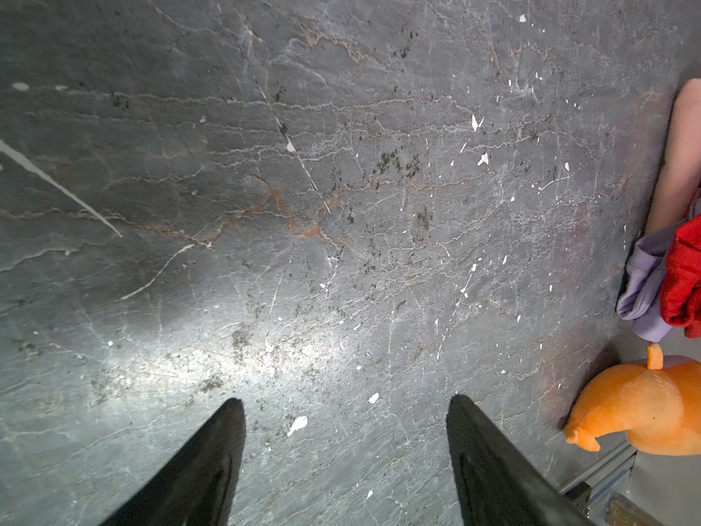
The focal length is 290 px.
- How far ahead along the tool axis is the lavender cloth at (638, 303) from the TCP?
(a) 21.9 centimeters
(b) 39.6 centimeters
- a
- Exercise: find the lateral displacement from the fingertips to the lavender cloth at (638, 303).
(a) left: 34.9 centimeters
(b) right: 34.9 centimeters
- b
